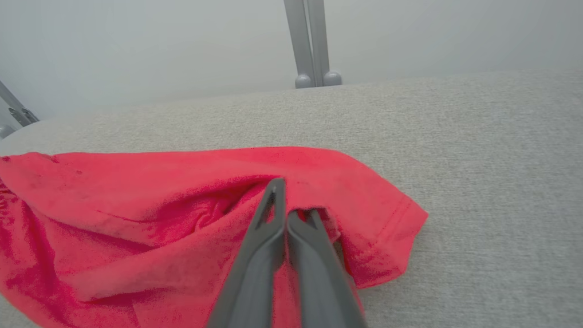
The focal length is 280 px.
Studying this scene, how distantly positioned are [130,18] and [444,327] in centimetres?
78.8

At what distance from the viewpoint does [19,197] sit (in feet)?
0.62

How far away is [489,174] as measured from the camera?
223mm

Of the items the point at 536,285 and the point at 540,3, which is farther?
the point at 540,3

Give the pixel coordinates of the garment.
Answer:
[110,226]

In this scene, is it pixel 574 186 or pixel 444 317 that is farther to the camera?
pixel 574 186

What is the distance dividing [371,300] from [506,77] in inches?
12.32

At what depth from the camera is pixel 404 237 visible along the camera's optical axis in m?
0.16

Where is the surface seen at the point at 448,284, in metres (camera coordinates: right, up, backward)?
(0.093, -0.072, -0.172)

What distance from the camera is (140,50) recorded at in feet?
2.25

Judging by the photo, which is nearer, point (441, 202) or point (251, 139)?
point (441, 202)

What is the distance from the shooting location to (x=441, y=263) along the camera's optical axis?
181mm

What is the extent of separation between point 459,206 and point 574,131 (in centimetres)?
13.7

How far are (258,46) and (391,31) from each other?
280mm

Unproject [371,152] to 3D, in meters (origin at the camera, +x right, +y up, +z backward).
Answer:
(0.071, 0.010, -0.258)

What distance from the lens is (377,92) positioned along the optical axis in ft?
1.13

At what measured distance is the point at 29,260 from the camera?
18.5cm

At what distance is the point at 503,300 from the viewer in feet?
0.53
